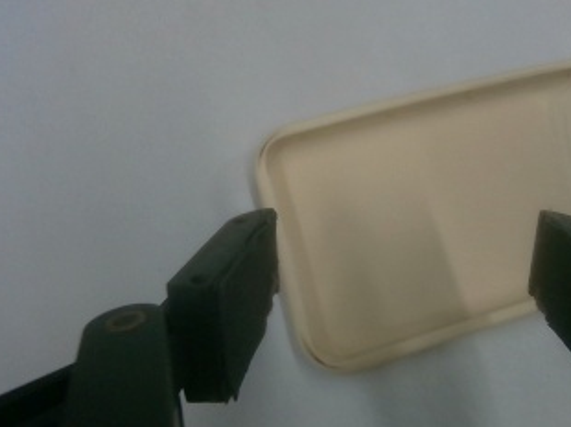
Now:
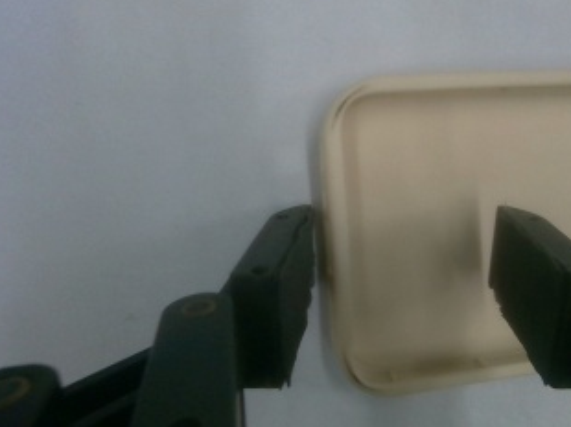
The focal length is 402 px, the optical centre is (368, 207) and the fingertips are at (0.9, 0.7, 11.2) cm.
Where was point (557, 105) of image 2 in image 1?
[436, 118]
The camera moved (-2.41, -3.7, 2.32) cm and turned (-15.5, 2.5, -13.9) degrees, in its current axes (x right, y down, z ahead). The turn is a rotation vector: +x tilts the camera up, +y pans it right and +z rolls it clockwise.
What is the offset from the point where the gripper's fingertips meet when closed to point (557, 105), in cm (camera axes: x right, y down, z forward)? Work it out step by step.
In image 1: (436, 118)
Lens distortion: small
With the camera's turn undone = (436, 118) rotated by (15.5, -2.5, 13.9) degrees = (459, 15)
Shift in x = 459 − 557 = -98 px
Pixels from centre = 459 − 368 = 91 px
Depth = (focal length × move right − pixels from centre × move ahead) ÷ shift = (402 × (-2.41) − 91 × 2.32) ÷ (-98) = (-968.82 − 211.12) ÷ (-98) = -1179.94 ÷ (-98) = 12.0 cm
Right of the camera = (x − centre x) × depth ÷ focal length = (557 − 368) × 12.0 ÷ 402 = 5.6 cm
Down from the camera = (y − centre y) × depth ÷ focal length = (105 − 207) × 12.0 ÷ 402 = -3.0 cm
From the fingertips = (right, down, depth) − fingertips = (5.6, -3.0, 12.0) − (0.9, 0.7, 11.2) = (4.7, -3.7, 0.8) cm
Between the fingers? no
